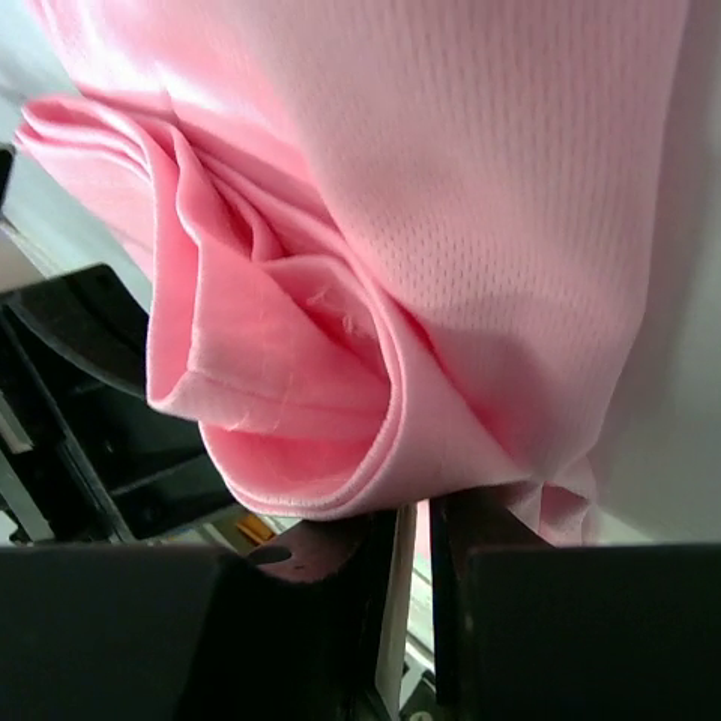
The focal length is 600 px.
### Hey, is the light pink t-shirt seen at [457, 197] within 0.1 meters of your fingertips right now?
yes

